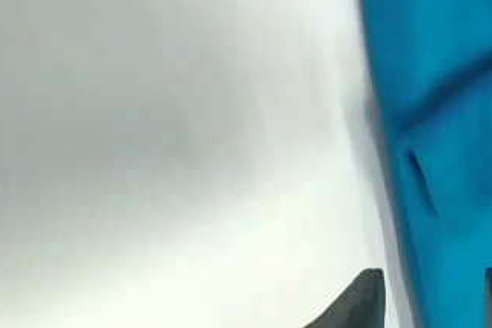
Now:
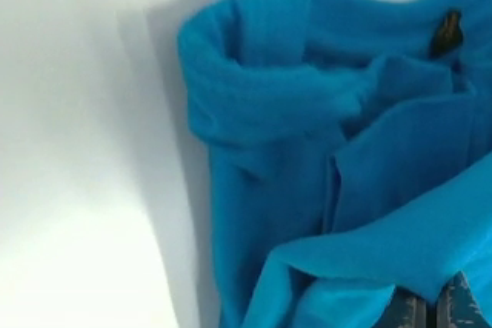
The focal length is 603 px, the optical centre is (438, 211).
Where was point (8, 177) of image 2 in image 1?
out of view
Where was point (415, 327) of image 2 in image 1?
on the gripper
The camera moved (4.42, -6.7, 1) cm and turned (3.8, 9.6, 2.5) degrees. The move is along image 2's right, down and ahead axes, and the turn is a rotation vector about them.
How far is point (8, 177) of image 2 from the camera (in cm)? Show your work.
Match in image 1: out of view, so can't triangulate
Depth by eye ≈ 14.1 cm
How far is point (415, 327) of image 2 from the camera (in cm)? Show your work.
Match in image 1: it moves with the camera, so can't triangulate
Depth by eye ≈ 10.5 cm
